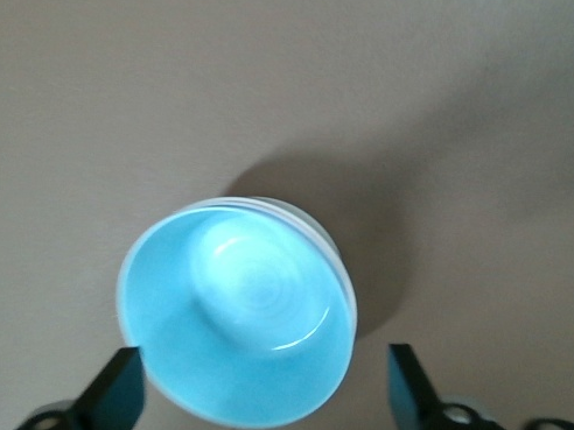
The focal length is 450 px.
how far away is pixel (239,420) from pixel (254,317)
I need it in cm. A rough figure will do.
5
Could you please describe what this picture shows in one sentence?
A light blue bowl, stacked on at least one paler one, sits on a plain greyish surface between the dark fingers of a gripper.
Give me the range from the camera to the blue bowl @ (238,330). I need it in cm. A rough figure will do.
25
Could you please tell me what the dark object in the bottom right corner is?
A gripper finger
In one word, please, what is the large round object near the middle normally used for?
Eating
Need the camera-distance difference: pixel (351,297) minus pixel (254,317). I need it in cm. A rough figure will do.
-4
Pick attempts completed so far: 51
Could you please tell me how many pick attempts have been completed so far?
51 pick attempts have been completed so far.
